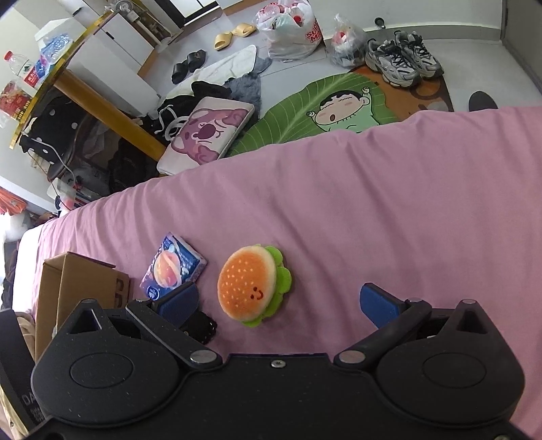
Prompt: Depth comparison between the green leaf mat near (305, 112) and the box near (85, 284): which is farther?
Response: green leaf mat

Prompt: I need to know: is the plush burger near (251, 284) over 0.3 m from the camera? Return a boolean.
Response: False

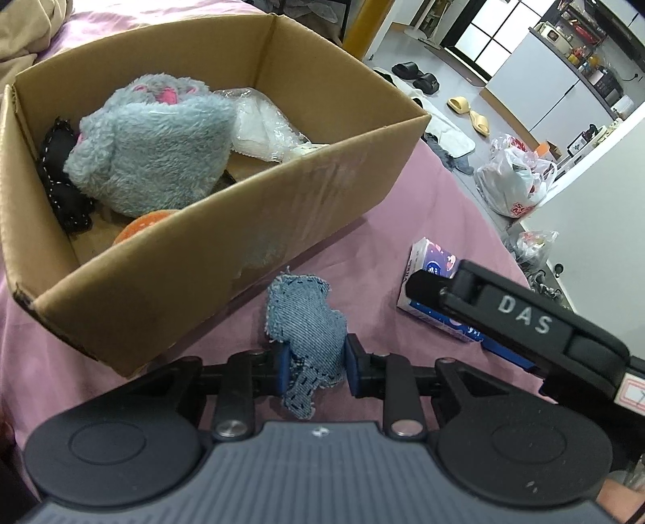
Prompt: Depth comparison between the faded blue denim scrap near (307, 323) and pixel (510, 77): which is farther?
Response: pixel (510, 77)

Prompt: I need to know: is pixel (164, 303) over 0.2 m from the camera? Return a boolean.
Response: False

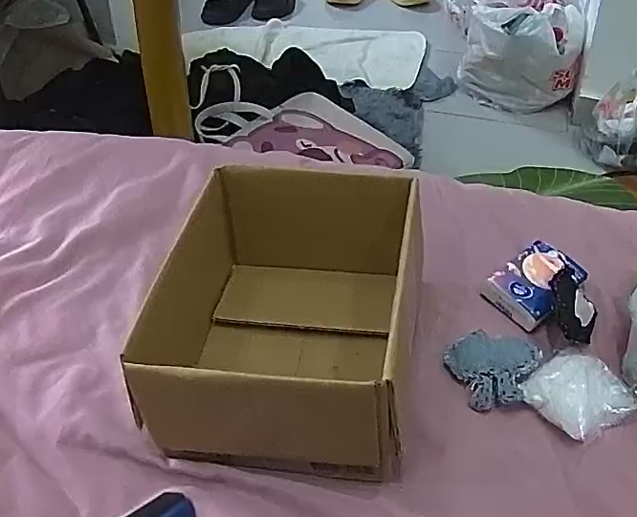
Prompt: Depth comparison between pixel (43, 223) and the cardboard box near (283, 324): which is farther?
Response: pixel (43, 223)

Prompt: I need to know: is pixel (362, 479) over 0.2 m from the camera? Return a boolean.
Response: True

